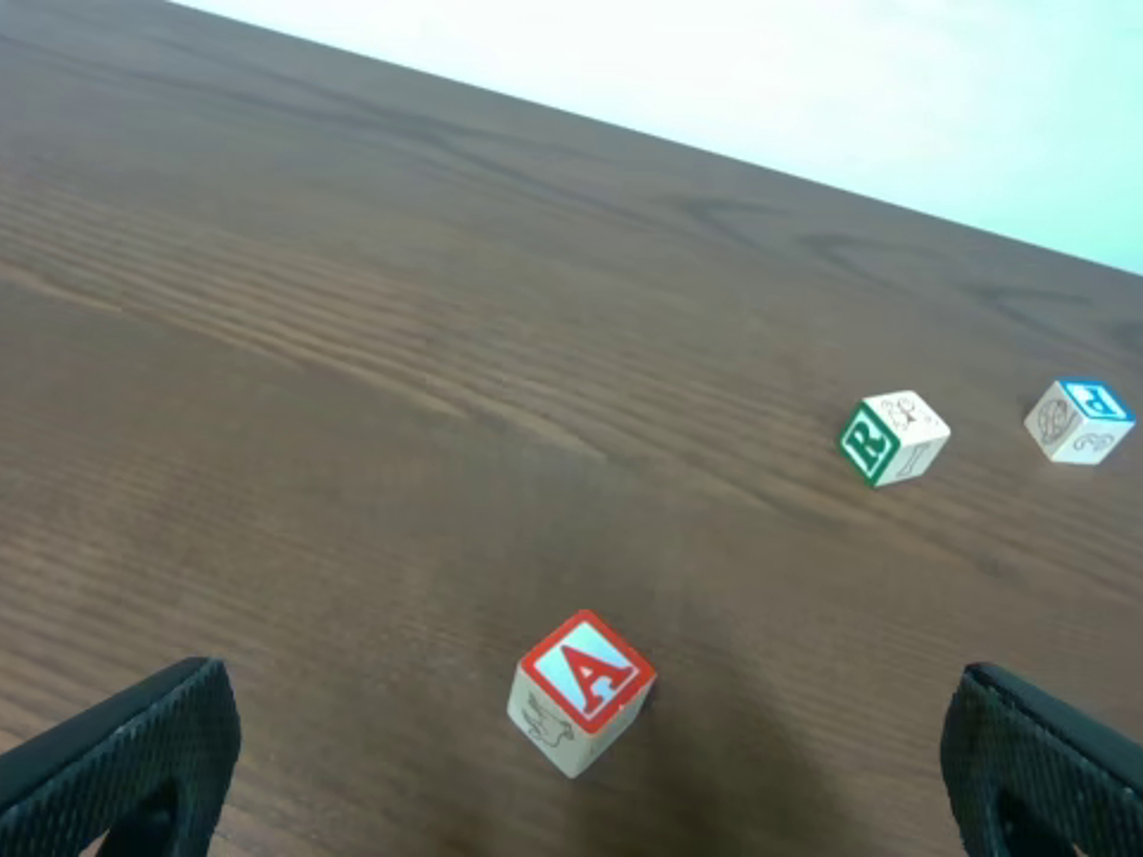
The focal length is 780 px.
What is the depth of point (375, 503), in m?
0.286
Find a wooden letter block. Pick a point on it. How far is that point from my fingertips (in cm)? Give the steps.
Where the fingertips would meet: pixel (577, 704), depth ≈ 9.5 cm
Wooden letter block: pixel (1079, 424), depth ≈ 36.5 cm
Forward = object depth − fingertip depth = 36.5 − 9.5 = 27.0 cm
Right of the fingertips ≈ 23.6 cm
Down from the fingertips ≈ -3.6 cm
Total distance = √(forward² + right² + down²) = √(27.0² + 23.6² + (-3.6)²) = 36.0 cm
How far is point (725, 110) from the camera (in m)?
0.575
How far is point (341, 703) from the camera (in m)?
0.230
